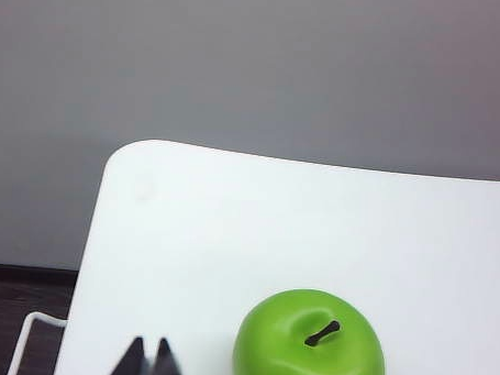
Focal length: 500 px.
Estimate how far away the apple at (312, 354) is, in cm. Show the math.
Real span ≈ 7.7 cm
Edge pixels: (233, 354), (382, 354)
Apparent span = 382 − 233 = 149 px
Distance = focal length × real span / apparent span = 500 × 7.7 / 149 = 25.8 cm
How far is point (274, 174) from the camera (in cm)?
47.0
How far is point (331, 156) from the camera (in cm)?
89.6
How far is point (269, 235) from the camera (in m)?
0.406
